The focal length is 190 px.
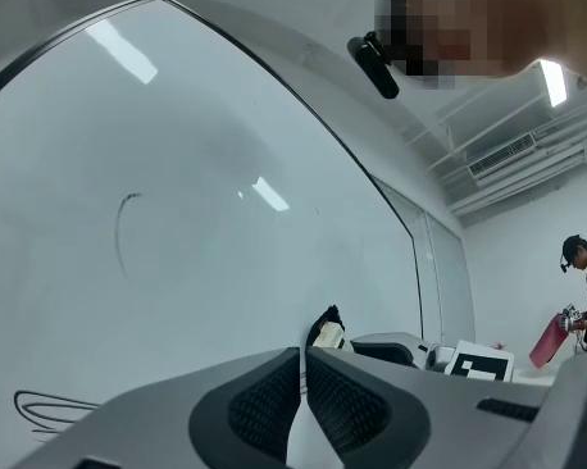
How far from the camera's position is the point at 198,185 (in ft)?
0.568

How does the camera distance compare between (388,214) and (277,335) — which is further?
(388,214)

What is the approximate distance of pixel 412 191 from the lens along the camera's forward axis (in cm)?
178.6

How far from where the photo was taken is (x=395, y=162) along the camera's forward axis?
1817 mm

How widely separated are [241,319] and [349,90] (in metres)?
2.446

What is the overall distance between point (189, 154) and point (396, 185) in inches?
72.80

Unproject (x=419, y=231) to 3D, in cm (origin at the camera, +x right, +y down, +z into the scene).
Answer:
(118.3, -5.2, 162.2)

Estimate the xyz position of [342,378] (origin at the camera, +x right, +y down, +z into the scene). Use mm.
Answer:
(21, 62, 69)

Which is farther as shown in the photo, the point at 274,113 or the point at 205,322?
the point at 274,113

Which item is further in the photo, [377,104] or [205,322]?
[377,104]

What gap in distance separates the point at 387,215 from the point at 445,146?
2.560 m

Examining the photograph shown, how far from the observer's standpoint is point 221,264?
0.169 meters

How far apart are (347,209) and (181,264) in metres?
0.331

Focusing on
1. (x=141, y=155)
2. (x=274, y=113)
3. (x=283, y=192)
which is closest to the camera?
(x=141, y=155)

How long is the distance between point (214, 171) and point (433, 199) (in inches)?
104.37

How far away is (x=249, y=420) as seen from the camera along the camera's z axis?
54 mm

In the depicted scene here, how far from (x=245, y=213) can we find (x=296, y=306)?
0.403ft

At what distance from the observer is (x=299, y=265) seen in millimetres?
242

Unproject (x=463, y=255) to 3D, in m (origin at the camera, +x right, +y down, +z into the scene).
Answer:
(2.354, 0.238, 2.136)

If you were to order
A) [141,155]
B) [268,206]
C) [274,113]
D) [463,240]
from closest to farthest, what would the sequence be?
[141,155]
[268,206]
[274,113]
[463,240]

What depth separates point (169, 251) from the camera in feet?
0.459

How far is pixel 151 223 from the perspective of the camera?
135mm

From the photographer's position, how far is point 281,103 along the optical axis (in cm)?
32.3
